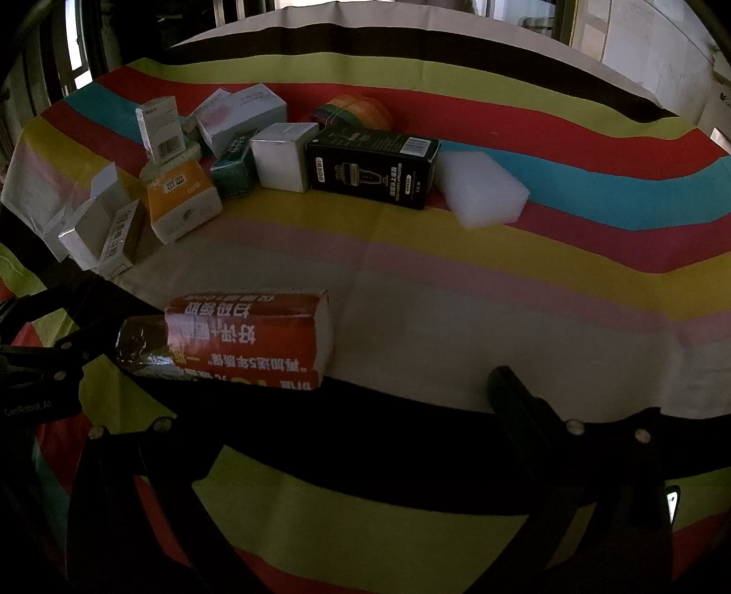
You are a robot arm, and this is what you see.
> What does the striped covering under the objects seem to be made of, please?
It seems to be made of fabric.
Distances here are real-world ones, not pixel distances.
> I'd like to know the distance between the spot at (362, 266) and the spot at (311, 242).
0.035 m
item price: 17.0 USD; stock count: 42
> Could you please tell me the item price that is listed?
The listed item price is 17.0 USD.
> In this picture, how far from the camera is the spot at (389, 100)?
0.248 m
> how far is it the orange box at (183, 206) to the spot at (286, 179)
0.075 m
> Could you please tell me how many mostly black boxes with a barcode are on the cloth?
One black box.
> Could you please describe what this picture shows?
Several small boxes and other objects sit on a colourful striped cloth, with dark gripper parts visible along the edges of the view.
